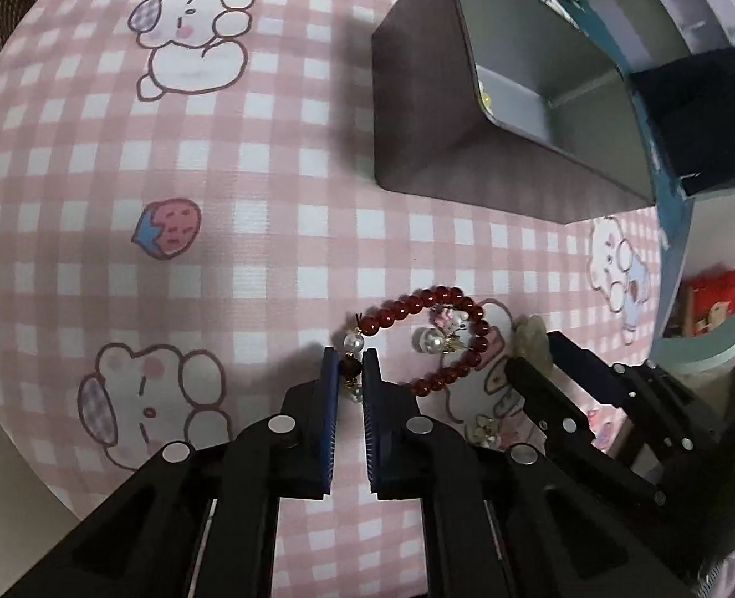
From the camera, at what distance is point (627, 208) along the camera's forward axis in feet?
0.458

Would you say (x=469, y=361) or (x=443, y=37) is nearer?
(x=443, y=37)

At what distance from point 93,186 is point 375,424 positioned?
12.8 centimetres

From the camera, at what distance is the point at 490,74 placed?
0.165 m

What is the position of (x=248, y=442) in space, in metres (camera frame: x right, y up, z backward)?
(-0.027, -0.033, -0.069)

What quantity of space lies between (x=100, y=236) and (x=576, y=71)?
0.862 ft

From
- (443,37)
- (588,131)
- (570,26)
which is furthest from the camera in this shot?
(588,131)

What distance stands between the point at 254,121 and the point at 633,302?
31.9cm

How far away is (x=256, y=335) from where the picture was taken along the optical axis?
11.9 centimetres

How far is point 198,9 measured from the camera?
101 mm

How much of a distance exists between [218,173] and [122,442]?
4.39 inches

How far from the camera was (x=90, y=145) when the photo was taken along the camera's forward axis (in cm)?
8.9

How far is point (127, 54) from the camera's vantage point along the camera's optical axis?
0.297 feet

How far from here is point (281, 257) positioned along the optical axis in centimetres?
12.3

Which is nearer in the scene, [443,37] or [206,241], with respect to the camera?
[443,37]

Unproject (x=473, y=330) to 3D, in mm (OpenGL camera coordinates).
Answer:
(51, -15, -157)

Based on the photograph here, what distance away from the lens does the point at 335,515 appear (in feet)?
0.433

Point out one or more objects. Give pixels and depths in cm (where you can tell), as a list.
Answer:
- red bracelet (438, 341)
- checked cloth (248, 226): 11.7 cm
